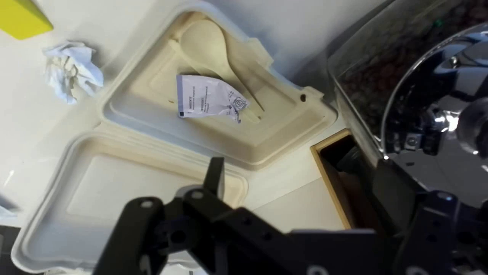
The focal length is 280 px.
Give an estimate of the overall length of the purple packet. Answer in a sentence.
The span of the purple packet along its longest direction is 7.3 cm.

What's the camera depth reading for the pack? Answer in a sentence.
The distance from the camera to the pack is 27.8 cm.

